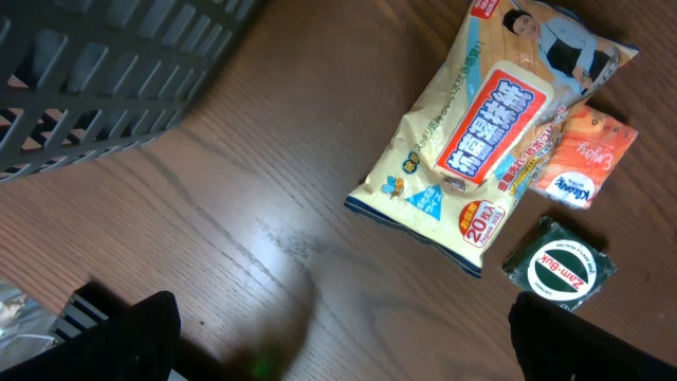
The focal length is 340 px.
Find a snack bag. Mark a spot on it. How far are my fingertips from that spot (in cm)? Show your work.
Where the fingertips would meet: at (337, 313), depth ≈ 9.5 cm
Snack bag: at (527, 64), depth ≈ 23.9 cm
Forward = object depth - fingertip depth = 23.9 - 9.5 = 14.4 cm
Right of the fingertips ≈ 13.1 cm
Down from the fingertips ≈ -12.3 cm
Distance = √(forward² + right² + down²) = √(14.4² + 13.1² + (-12.3)²) = 23.0 cm
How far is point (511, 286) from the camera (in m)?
0.321
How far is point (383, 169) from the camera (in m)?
0.278
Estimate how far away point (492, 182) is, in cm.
27.6
